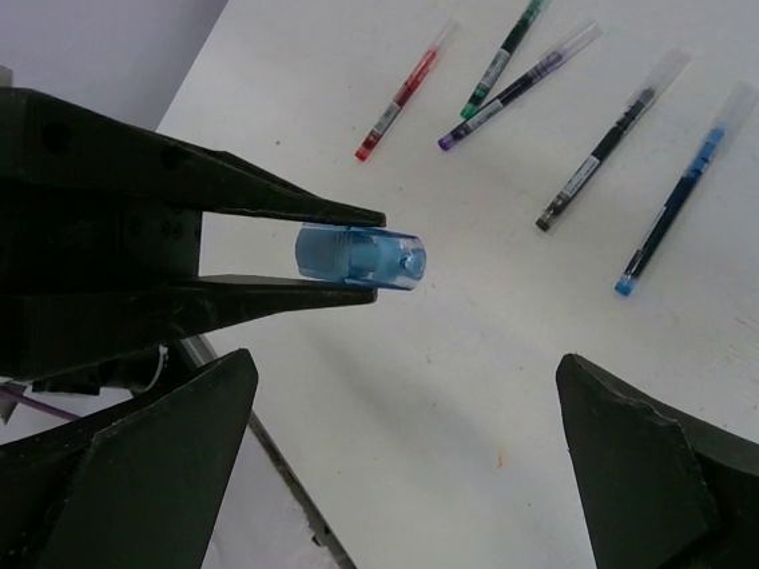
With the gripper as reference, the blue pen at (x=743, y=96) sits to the right.
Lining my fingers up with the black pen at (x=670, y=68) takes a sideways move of 16.2cm right.
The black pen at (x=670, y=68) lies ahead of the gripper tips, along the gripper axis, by 25.2cm.
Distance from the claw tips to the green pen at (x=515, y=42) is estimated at 34.4cm.
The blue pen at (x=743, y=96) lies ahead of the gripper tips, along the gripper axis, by 21.2cm.
